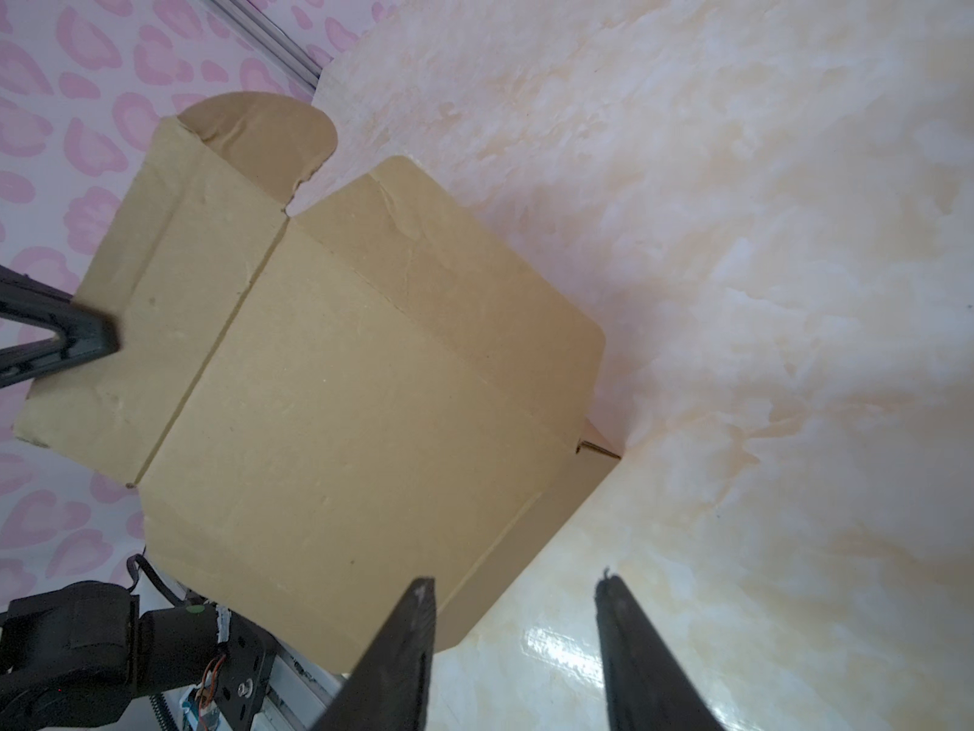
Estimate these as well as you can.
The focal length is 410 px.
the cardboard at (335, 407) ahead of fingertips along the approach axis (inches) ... 3.2
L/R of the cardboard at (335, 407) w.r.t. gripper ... left
